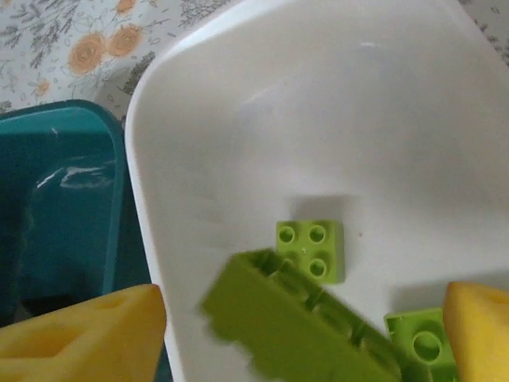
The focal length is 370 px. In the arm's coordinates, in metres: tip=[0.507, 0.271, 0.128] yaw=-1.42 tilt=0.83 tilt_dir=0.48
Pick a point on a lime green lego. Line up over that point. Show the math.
Lime green lego: at (417, 333)
Going straight down, the gripper lands at: (370, 294)
Offset right in the picture ≈ 0.022 m
Offset up in the picture ≈ -0.016 m
Picture right, in the arm's axes = (cos(yaw), sin(yaw)) = (cos(-1.42), sin(-1.42)) = (0.150, -0.989)
Picture up, in the arm's axes = (-sin(yaw), cos(yaw)) = (0.989, 0.150)
Move = offset right × picture right + offset up × picture up = 0.022 × (0.150, -0.989) + (-0.016) × (0.989, 0.150) = (-0.013, -0.024) m
Goal = tip + move = (0.507, 0.271) + (-0.013, -0.024) = (0.494, 0.247) m
Length of the move = √((-0.013)² + (-0.024)²) = 0.027 m
Lined up before moving (within 0.02 m)? 0.027 ≥ 0.02, so no
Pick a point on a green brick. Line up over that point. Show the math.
Green brick: at (311, 245)
Going straight down, the gripper lands at: (370, 294)
Offset right in the picture ≈ -0.024 m
Offset up in the picture ≈ 0.024 m
Picture right, in the arm's axes = (cos(yaw), sin(yaw)) = (cos(-1.42), sin(-1.42)) = (0.150, -0.989)
Picture up, in the arm's axes = (-sin(yaw), cos(yaw)) = (0.989, 0.150)
Move = offset right × picture right + offset up × picture up = -0.024 × (0.150, -0.989) + 0.024 × (0.989, 0.150) = (0.020, 0.027) m
Goal = tip + move = (0.507, 0.271) + (0.020, 0.027) = (0.527, 0.298) m
Length of the move = √(0.020² + 0.027²) = 0.034 m
Lined up before moving (within 0.02 m)? 0.034 ≥ 0.02, so no
